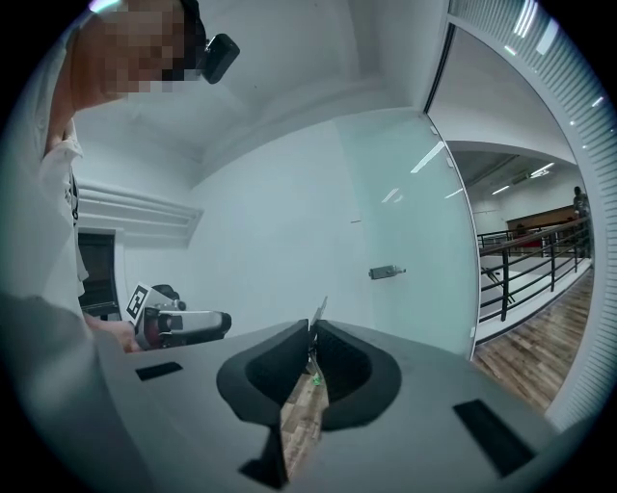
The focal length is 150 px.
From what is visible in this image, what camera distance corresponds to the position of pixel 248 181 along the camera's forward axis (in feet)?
4.366

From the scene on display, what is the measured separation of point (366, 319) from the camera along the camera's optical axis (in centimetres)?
92.5

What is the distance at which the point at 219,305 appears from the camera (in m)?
1.373

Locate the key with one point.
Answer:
[315,313]

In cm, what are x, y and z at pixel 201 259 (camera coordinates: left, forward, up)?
(133.0, 151.5, -16.8)

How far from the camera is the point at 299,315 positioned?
3.546 ft

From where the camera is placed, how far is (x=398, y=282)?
0.868m

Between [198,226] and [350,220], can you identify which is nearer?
[350,220]

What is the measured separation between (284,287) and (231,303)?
0.669 metres

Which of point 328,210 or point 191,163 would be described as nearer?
point 328,210

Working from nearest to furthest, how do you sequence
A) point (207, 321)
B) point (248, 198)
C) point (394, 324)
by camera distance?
point (207, 321), point (394, 324), point (248, 198)

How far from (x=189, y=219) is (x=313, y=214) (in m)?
1.740

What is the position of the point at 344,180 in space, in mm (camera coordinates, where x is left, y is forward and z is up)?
(-254, 1028, 491)

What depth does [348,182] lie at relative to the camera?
101.5cm

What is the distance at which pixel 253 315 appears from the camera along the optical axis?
1.224 metres

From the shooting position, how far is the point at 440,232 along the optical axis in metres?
0.793

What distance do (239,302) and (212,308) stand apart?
48.3 cm

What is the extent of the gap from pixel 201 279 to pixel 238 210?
0.992 m
